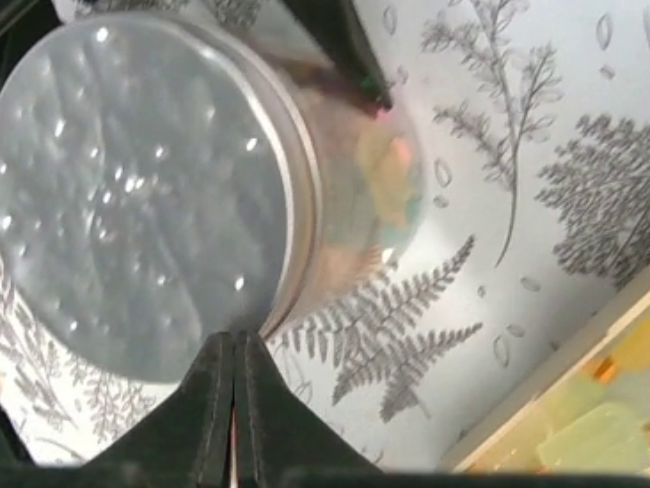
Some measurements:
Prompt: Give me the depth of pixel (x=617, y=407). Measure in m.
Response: The depth is 0.207 metres.

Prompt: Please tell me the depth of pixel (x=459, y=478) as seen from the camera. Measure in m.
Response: The camera is 0.036 metres from pixel (x=459, y=478).

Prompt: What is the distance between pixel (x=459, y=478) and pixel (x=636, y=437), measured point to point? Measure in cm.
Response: About 19.5 centimetres apart.

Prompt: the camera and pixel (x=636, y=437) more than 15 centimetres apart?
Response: yep

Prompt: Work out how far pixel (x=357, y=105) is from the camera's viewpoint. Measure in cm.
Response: Its depth is about 20.4 centimetres.

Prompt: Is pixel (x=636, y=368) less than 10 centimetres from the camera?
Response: nope

